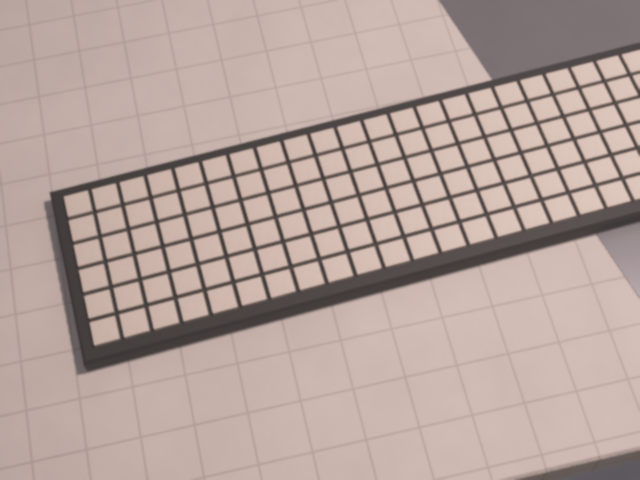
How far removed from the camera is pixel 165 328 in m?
0.694

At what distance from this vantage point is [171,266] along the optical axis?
71.1cm

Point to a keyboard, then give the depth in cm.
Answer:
(350, 206), 72.8 cm

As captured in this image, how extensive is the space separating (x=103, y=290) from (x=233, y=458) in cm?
13.7

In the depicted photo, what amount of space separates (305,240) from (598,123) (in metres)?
0.217

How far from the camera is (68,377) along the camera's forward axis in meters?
0.696

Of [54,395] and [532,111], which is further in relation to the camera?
[532,111]

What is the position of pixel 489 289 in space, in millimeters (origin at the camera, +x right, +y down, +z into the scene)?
(110, 32, 717)

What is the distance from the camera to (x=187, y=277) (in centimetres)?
70.7

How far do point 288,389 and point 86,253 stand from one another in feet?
0.522

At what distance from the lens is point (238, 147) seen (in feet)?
2.475

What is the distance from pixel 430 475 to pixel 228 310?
0.161 meters

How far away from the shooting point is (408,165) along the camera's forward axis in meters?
0.744

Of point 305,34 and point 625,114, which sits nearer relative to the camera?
point 625,114

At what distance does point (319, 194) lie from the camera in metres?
0.732

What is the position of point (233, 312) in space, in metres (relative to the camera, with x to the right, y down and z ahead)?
(-0.055, 0.046, 0.698)

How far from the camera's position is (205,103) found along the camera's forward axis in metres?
0.790

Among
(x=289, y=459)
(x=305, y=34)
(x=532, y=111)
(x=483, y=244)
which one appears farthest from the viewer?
(x=305, y=34)
